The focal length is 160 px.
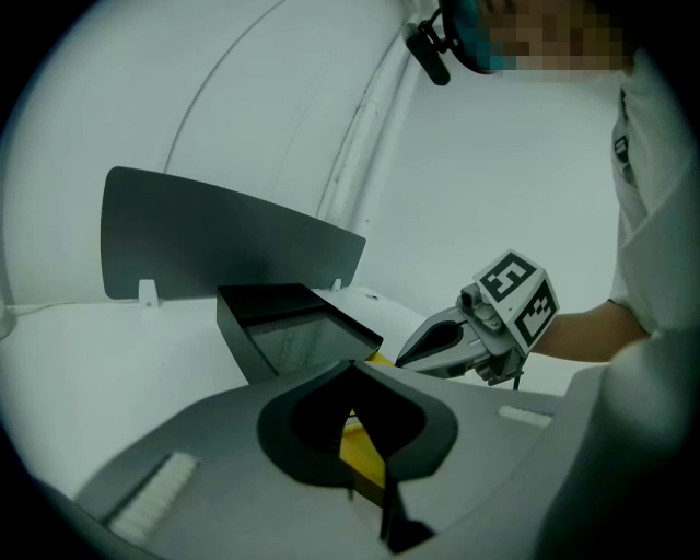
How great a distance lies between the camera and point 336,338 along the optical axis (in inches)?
10.93

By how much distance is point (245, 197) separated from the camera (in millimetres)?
295

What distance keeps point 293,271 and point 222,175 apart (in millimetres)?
338

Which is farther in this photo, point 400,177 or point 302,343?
point 400,177

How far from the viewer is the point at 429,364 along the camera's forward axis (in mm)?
159

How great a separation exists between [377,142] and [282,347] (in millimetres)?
969

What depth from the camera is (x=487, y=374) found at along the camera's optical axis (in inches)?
6.19

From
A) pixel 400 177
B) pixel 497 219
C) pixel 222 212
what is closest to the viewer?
pixel 222 212

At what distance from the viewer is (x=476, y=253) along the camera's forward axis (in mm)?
677

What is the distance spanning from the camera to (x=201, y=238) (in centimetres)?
25.9

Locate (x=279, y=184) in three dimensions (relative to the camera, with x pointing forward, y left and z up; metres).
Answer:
(0.460, 0.227, 0.305)

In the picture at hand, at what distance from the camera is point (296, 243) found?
45.7 centimetres

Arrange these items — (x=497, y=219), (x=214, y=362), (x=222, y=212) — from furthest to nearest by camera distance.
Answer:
(x=497, y=219) > (x=222, y=212) > (x=214, y=362)

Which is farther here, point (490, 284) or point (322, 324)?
point (322, 324)

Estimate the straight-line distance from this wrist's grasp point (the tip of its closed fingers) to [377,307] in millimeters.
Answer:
602

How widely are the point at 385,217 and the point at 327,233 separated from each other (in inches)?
18.86

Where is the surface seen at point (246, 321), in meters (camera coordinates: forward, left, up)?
(0.215, 0.152, -0.061)

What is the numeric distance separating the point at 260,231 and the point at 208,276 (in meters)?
0.159

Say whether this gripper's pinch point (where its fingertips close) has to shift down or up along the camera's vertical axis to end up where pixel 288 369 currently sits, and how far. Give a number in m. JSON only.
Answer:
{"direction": "down", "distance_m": 0.055}

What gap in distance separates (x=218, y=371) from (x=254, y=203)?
12.99 inches

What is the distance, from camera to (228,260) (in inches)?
12.73

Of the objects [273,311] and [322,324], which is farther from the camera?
[322,324]

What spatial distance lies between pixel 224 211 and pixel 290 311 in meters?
0.246

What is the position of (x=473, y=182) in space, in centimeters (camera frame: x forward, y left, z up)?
(64.5, -61.3, 49.1)

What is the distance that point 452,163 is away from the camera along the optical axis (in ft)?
2.227

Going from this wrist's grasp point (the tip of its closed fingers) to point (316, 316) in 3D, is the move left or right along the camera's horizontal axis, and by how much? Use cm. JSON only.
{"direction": "left", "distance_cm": 7.7}

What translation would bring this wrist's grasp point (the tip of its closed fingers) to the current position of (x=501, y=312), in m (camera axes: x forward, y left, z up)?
(0.008, -0.128, 0.024)
